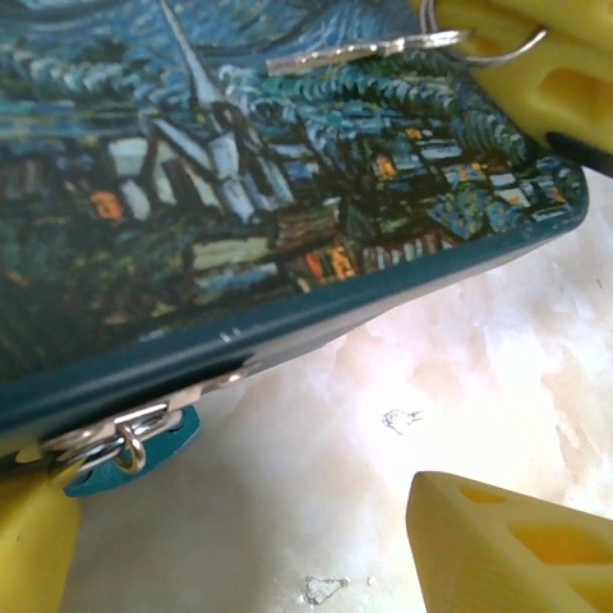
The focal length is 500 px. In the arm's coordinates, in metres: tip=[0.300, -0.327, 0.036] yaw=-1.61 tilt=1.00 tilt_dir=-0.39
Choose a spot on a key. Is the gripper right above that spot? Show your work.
Key: at (350, 54)
Spot straight below the gripper: (196, 503)
Error right in the image ≈ -0.013 m, ignoring height (the point only appears right of the landing spot because of the viewpoint)
Error up in the image ≈ 0.051 m
Image right, in the arm's axes = (cos(yaw), sin(yaw)) = (cos(-1.61), sin(-1.61)) = (-0.039, -0.999)
Image up, in the arm's axes = (-sin(yaw), cos(yaw)) = (0.999, -0.039)
Move = error right × image right + error up × image up = -0.013 × (-0.039, -0.999) + 0.051 × (0.999, -0.039) = (0.051, 0.011) m
New position = tip + move = (0.300, -0.327) + (0.051, 0.011) = (0.351, -0.316) m
Length of the move = √(0.051² + 0.011²) = 0.052 m
Lined up (within 0.02 m)? 0.052 ≥ 0.02, so no
